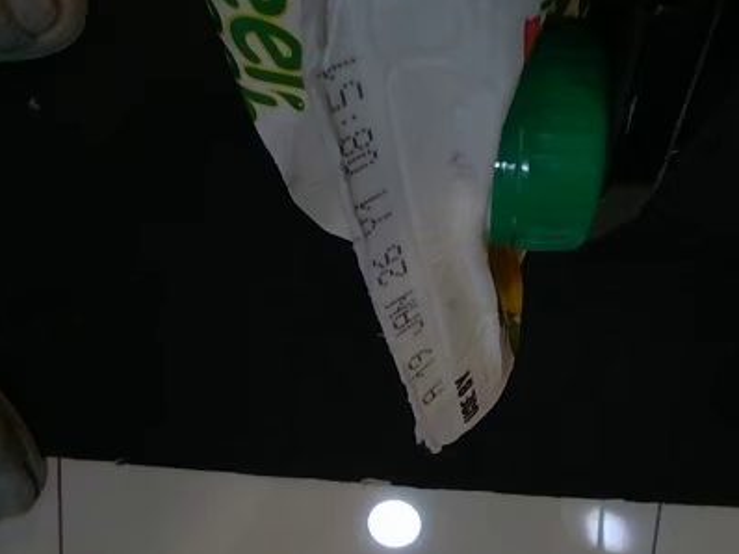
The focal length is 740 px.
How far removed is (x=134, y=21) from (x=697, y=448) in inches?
25.19

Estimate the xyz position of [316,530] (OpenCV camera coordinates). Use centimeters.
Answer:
(-5.1, 24.4, 70.2)

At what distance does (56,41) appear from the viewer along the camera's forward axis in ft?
2.07

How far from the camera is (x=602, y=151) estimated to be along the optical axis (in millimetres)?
78

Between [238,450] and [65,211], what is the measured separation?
0.858ft

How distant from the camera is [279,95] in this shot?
103mm

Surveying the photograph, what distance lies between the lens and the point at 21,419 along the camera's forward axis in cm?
69.6

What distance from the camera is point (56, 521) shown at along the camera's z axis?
0.71m

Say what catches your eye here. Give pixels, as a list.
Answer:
- black mat (129, 333)

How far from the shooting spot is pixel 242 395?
27.09 inches

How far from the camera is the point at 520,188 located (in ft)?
0.27

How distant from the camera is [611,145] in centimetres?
7.8

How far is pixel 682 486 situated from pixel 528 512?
0.511 ft

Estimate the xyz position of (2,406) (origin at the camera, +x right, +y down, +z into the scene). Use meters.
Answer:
(-0.325, 0.116, 0.679)

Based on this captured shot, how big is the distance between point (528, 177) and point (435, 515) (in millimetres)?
662
